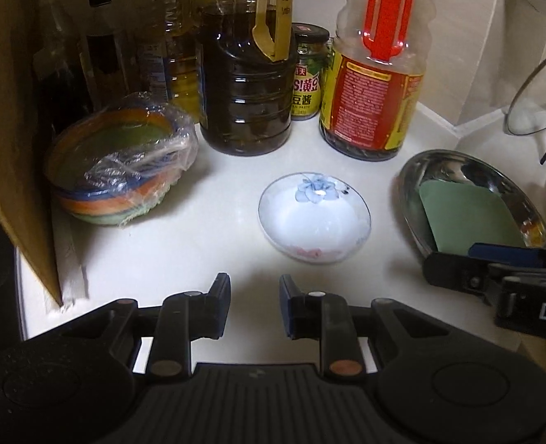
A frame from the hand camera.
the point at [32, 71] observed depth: 242 mm
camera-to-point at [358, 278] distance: 255 mm
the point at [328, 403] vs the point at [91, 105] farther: the point at [91, 105]
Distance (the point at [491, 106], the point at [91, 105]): 571 mm
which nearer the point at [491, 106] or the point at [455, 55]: the point at [455, 55]
